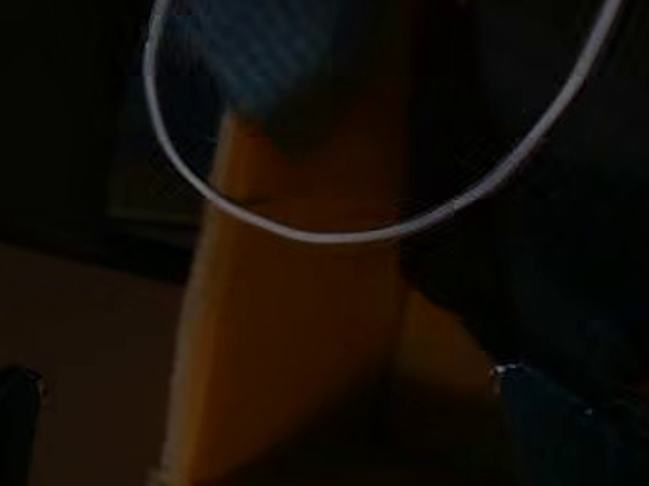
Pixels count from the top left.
How much distance lies between the point at (180,385) and the point at (191,296), point to point?
[a] 40 mm
[b] 14 mm
[c] 23 mm
a
How much distance lies between the point at (235,168) and the point at (520,313), point to point?
[a] 344 mm
[b] 754 mm
[c] 157 mm
[d] 1654 mm
c
How much distance lies between the point at (598,420) and the point at (646,44), point to point?
[a] 107 mm
[b] 234 mm
[c] 1108 mm
[d] 509 mm
b
Give me the range from the camera to the point at (598,420).
[a] 90 mm
[b] 58 mm
a
From where this photo was taken, how far away is the point at (520,313)?
[a] 385 mm
[b] 772 mm
a
From where this photo was taken, how far away is the point at (235,168)?
[a] 1184 mm
[b] 320 mm
[c] 615 mm
b
